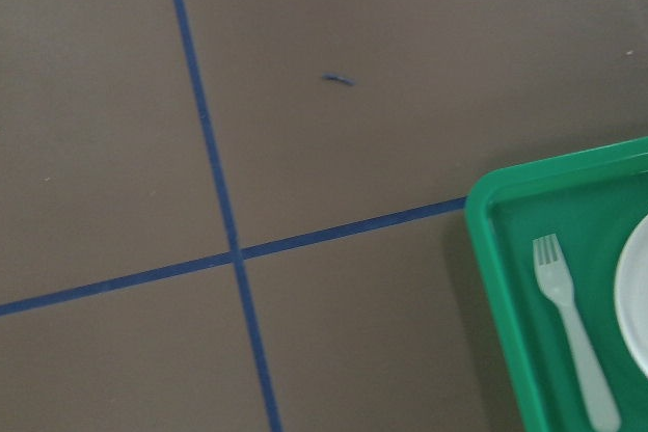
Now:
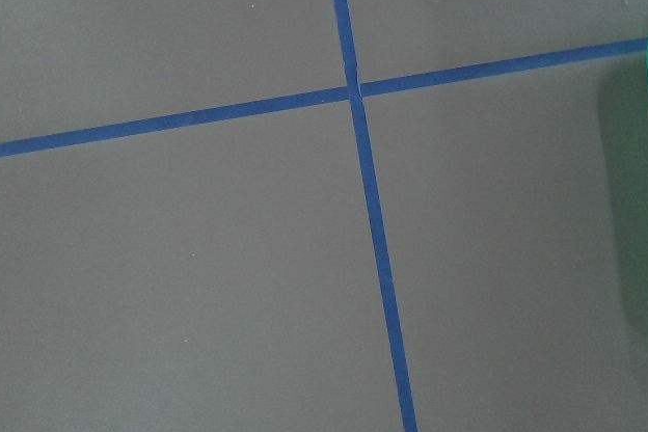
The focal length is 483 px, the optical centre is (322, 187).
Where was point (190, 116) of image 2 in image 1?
[106, 284]
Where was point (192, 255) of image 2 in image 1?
[108, 403]
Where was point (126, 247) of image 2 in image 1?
[56, 397]
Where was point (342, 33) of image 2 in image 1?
[224, 209]
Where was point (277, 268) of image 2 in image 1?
[178, 412]
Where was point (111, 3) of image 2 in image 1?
[48, 198]
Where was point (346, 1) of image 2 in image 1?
[227, 183]
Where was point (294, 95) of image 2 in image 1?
[188, 261]
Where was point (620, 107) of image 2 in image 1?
[463, 255]
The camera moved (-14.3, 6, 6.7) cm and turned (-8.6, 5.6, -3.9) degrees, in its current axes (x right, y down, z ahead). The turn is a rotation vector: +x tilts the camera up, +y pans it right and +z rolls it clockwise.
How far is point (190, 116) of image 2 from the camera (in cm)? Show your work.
Match in image 1: (106, 284)
Lens distortion: small
Corrected for the turn = (106, 284) rotated by (8.6, -5.6, 3.9) degrees = (47, 196)
Parallax in x = 47 - 190 = -143 px
Pixels from centre = 47 - 322 = -275 px
Depth = (focal length · move right - pixels from centre · move ahead) / parallax = (483 · (-14.3) - (-275) · 6.7) / (-143) = (-6906.9 - (-1842.5)) / (-143) = -5064.4 / (-143) = 35.4 cm
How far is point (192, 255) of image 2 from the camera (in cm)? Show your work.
Match in image 1: (108, 403)
Lens distortion: small
Corrected for the turn = (108, 403) rotated by (8.6, -5.6, 3.9) degrees = (50, 313)
Parallax in x = 50 - 192 = -142 px
Pixels from centre = 50 - 322 = -272 px
Depth = (focal length · move right - pixels from centre · move ahead) / parallax = (483 · (-14.3) - (-272) · 6.7) / (-142) = (-6906.9 - (-1822.4)) / (-142) = -5084.5 / (-142) = 35.8 cm
